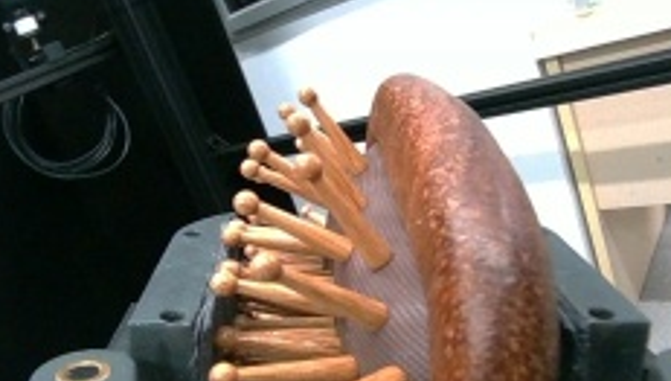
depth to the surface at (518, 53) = 49.5 in
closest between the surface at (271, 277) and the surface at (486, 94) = the surface at (271, 277)
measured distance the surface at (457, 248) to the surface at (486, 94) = 39.3 in
